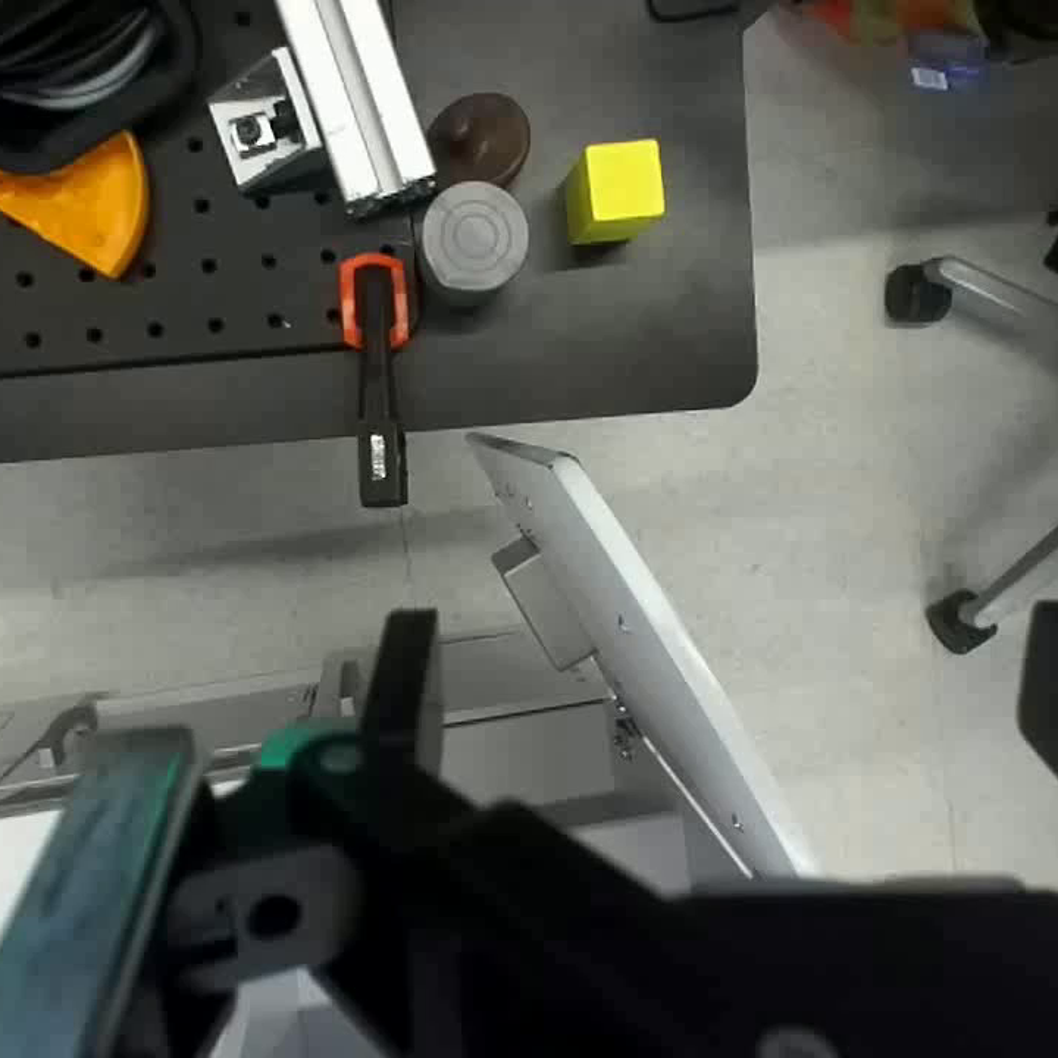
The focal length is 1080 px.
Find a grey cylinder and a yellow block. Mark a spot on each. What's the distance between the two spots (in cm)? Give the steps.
Grey cylinder: at (473, 241), depth ~ 43.3 cm
Yellow block: at (616, 190), depth ~ 43.9 cm
Offset in the image plane ~ 6.2 cm
Depth offset = 43.9 - 43.3 = 0.6 cm
Straight-line distance = sqrt(offset in the image plane**2 + depth offset**2) = sqrt(6.2**2 + 0.6**2) = 6.2 cm
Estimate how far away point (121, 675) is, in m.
1.227
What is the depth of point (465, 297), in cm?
46.3
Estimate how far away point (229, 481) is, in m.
1.228
